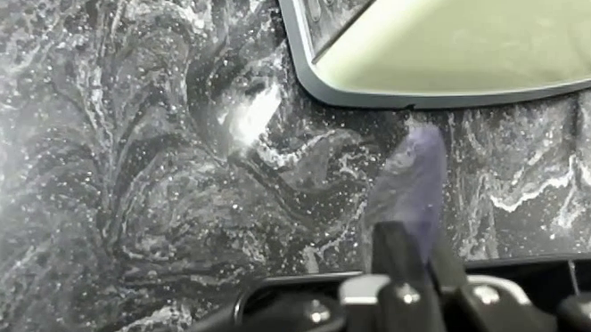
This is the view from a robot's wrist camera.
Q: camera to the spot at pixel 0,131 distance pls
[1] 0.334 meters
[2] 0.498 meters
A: [1] 0.334 meters
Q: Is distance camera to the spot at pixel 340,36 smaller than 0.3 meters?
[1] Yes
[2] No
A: [2] No
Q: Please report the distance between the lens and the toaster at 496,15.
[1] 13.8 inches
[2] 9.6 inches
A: [1] 13.8 inches
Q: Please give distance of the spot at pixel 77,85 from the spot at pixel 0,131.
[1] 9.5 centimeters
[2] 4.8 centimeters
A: [2] 4.8 centimeters
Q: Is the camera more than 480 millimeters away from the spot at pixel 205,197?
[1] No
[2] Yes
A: [1] No
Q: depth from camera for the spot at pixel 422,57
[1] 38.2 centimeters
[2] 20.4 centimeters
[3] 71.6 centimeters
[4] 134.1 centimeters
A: [1] 38.2 centimeters
